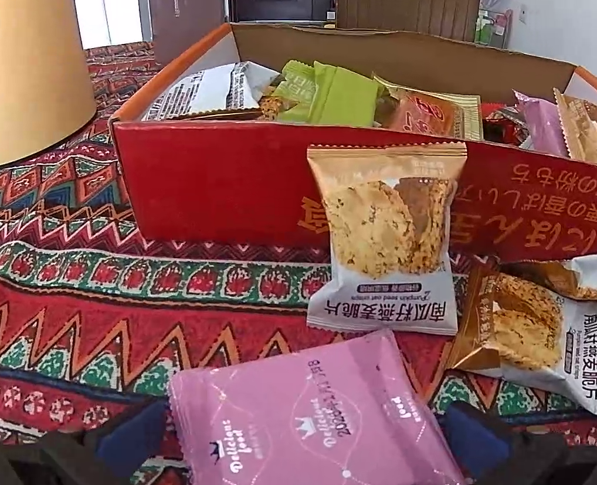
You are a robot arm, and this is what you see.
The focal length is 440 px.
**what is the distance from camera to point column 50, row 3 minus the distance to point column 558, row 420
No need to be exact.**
0.13 metres

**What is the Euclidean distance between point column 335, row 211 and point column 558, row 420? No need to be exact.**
0.12 metres

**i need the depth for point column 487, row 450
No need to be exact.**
0.10 metres

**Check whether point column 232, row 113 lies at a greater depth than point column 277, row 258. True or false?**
false

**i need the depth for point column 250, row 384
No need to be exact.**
0.13 metres

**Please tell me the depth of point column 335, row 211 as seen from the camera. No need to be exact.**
0.16 metres

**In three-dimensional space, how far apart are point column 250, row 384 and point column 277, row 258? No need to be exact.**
0.09 metres

